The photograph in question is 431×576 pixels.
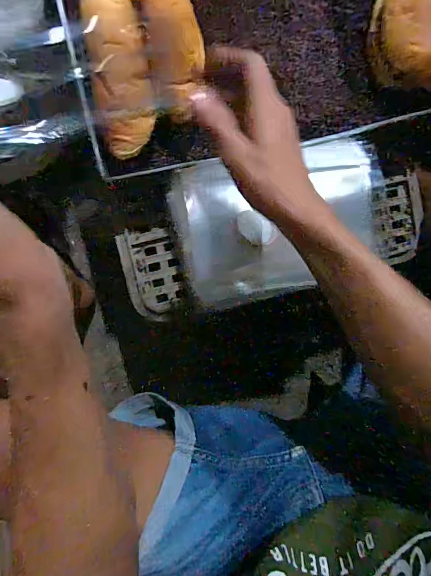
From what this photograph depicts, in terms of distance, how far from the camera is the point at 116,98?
400 millimetres

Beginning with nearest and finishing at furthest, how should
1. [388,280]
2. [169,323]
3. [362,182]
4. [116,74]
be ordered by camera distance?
[388,280]
[116,74]
[362,182]
[169,323]

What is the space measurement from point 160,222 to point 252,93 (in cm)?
24.0

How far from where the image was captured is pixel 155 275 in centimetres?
51.2

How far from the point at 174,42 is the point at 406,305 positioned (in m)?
0.334

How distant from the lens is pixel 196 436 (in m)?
0.421

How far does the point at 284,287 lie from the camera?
1.483 ft

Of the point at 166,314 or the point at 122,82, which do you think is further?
the point at 166,314

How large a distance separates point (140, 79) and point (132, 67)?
1.3cm

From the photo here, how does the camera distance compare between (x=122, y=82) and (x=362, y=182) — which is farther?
(x=362, y=182)

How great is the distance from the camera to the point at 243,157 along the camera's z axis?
0.296 m

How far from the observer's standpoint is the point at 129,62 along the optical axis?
39.7 centimetres

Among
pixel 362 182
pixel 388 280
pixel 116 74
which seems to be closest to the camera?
pixel 388 280

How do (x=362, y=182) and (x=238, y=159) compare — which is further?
(x=362, y=182)

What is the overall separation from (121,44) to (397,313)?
0.359 metres

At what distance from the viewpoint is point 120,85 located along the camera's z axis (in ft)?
1.309

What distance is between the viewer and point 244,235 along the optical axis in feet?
1.473

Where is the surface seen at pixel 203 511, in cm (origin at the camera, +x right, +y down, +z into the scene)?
(-1.2, 21.6, 38.3)

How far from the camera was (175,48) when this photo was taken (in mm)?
400

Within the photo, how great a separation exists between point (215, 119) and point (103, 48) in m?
0.181

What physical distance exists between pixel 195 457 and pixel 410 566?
21.9 cm

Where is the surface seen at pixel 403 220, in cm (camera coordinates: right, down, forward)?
(25.5, -9.1, 53.3)

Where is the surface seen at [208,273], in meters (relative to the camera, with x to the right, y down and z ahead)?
(-0.008, -0.017, 0.470)
